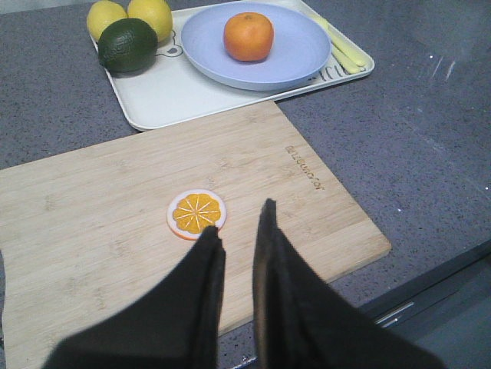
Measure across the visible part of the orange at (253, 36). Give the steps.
Physical size ~ 7.1 cm
Edge pixels: (223, 36), (273, 36)
Size in the image = 273 - 223 = 50 px
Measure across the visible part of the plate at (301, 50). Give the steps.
Physical size ~ 21.9 cm
Edge pixels: (181, 38), (330, 54)
Size in the image = sqrt((330 - 181)**2 + (54 - 38)**2) = 150 px
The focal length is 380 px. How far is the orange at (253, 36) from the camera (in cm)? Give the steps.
Depth = focal length * physical size / size in the image = 380 * 7.1 / 50 = 54.0 cm
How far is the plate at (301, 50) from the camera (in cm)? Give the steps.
Depth = focal length * physical size / size in the image = 380 * 21.9 / 150 = 55.5 cm
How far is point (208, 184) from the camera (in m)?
0.40
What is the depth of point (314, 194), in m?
0.39
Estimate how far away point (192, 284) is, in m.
0.08
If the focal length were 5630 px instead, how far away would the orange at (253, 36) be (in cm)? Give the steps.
Depth = focal length * physical size / size in the image = 5630 * 7.1 / 50 = 799.5 cm
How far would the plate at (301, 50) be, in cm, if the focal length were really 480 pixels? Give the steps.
Depth = focal length * physical size / size in the image = 480 * 21.9 / 150 = 70.1 cm
